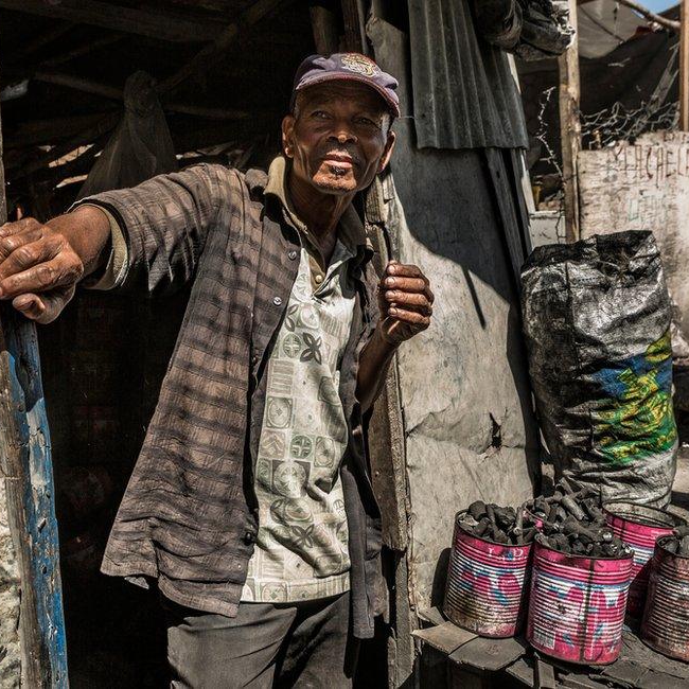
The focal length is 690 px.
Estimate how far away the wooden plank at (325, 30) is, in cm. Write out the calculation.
Opposite edges: (320, 5), (329, 54)
Physical size: about 21.6 cm
Apparent size = sqrt((329 - 320)^2 + (54 - 5)^2) = 50 px
Distance = focal length * physical size / apparent size = 690 * 21.6 / 50 = 298.1 cm
